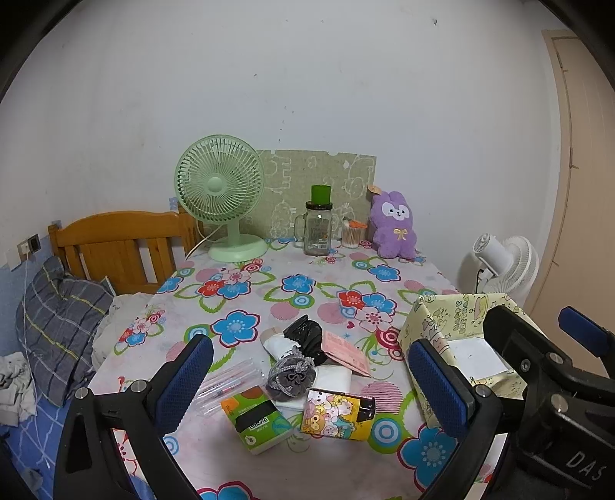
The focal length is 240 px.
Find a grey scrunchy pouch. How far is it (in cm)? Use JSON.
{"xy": [291, 376], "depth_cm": 22.0}
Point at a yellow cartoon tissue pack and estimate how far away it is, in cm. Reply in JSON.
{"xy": [334, 414], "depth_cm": 21.3}
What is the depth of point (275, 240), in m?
0.749
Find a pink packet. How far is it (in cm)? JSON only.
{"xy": [346, 352], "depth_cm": 29.1}
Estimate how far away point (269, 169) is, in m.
0.676
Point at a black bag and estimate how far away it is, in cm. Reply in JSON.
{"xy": [308, 335], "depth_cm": 29.9}
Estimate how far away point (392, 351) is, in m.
0.338
